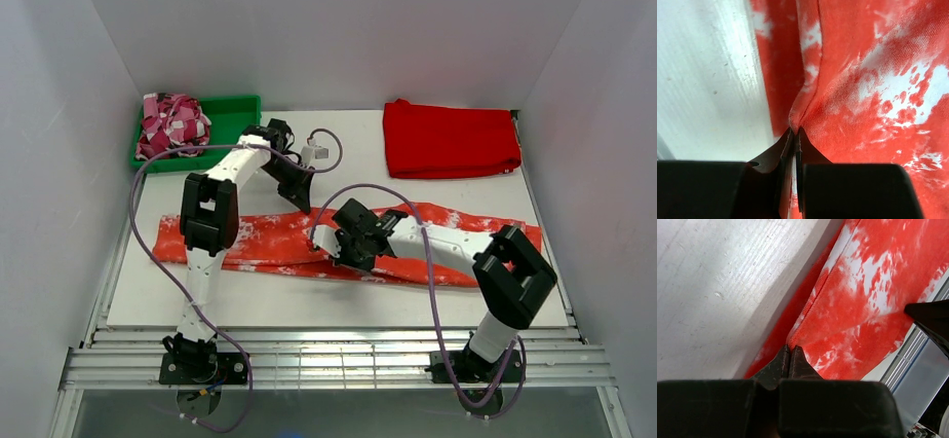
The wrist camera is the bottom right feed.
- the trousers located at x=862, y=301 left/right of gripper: Right
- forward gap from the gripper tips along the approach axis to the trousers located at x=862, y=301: 7 centimeters
